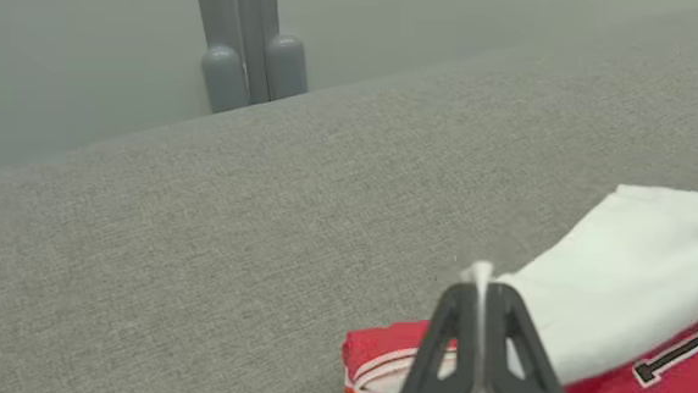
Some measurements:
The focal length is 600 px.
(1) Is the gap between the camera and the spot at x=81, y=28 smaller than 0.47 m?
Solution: no
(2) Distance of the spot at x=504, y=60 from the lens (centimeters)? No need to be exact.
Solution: 46 cm
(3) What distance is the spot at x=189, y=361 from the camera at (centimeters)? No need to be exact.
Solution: 26 cm
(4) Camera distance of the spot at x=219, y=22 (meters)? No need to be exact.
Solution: 0.65 m
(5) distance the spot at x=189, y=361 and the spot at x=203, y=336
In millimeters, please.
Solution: 14 mm
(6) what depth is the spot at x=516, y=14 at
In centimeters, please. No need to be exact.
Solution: 81 cm
